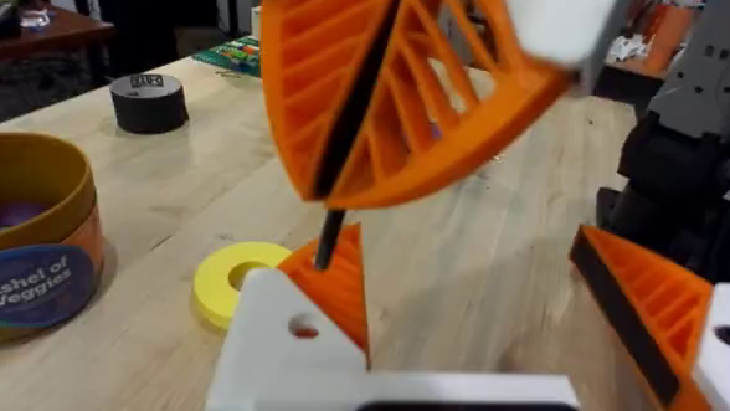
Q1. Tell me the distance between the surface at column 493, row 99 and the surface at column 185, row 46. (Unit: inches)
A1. Around 105.6 inches, point to point.

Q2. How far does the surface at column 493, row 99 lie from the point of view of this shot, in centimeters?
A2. 10.9 centimeters, roughly.

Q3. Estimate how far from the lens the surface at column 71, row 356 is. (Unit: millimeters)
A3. That's 309 millimeters.

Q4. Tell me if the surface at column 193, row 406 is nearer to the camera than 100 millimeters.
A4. no

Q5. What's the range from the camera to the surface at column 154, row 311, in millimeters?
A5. About 349 millimeters from the camera.

